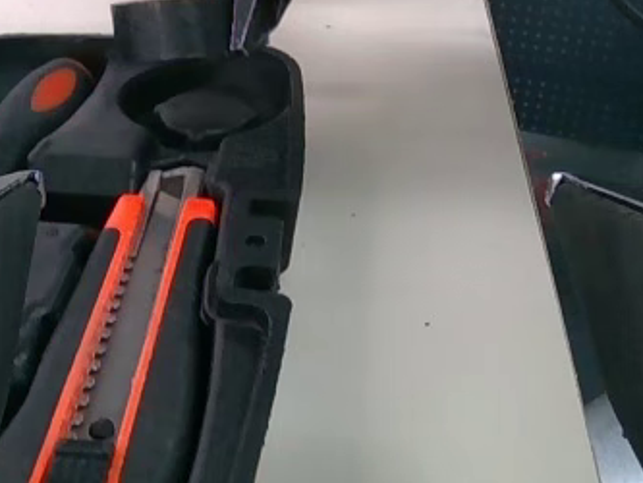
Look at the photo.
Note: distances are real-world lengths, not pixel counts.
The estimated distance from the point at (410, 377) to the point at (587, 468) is 4 centimeters.
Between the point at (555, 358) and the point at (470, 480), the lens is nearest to the point at (470, 480).
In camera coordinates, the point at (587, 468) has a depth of 18 centimeters.
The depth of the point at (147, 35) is 27 centimeters.
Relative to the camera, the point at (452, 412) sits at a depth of 19 centimeters.
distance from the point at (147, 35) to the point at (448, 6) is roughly 19 centimeters
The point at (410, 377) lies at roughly 19 centimeters from the camera.
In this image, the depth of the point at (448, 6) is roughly 40 centimeters.
